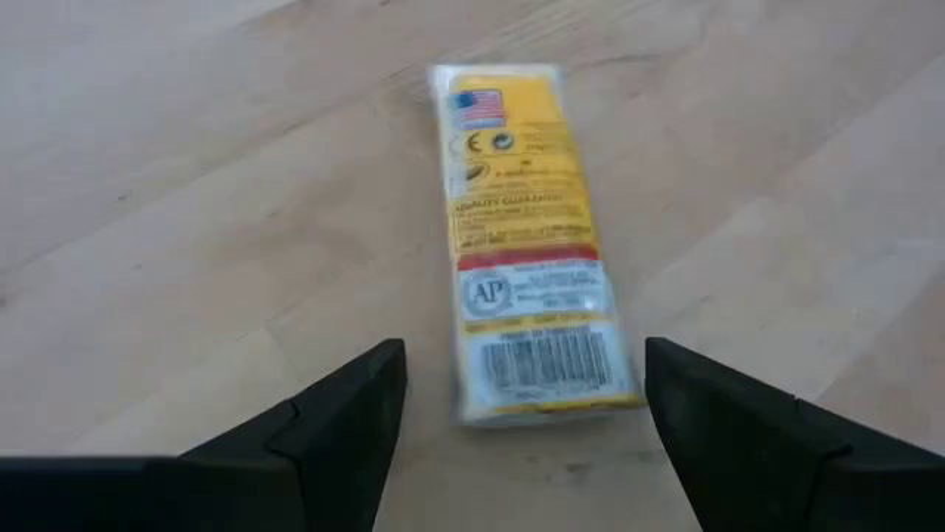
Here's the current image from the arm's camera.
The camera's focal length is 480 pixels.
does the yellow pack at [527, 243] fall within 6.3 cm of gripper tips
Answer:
Yes.
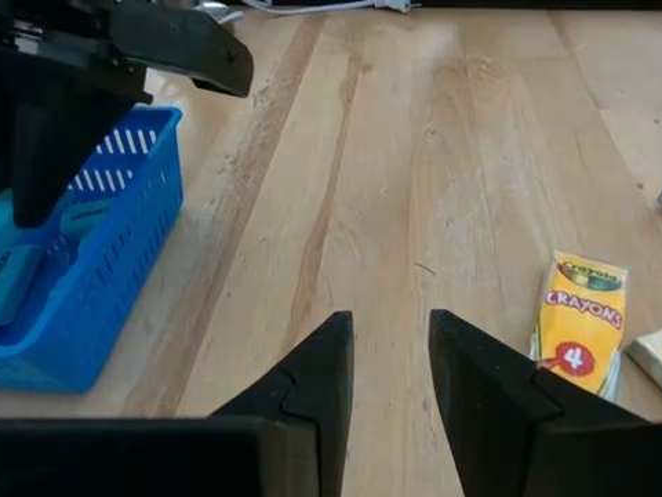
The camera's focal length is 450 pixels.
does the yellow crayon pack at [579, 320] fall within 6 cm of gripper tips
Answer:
No.
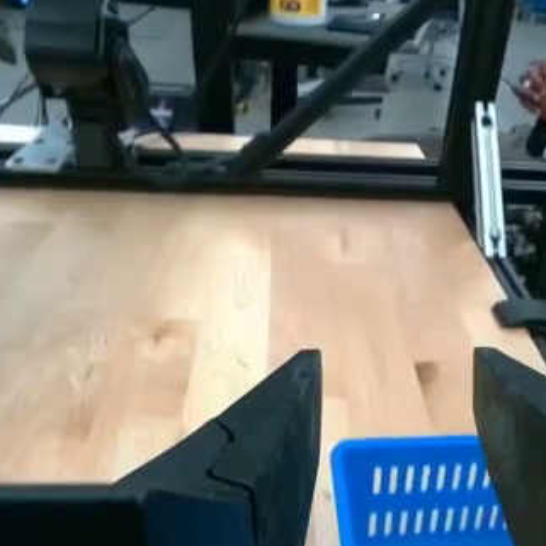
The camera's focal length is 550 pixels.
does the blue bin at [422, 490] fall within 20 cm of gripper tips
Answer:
Yes.
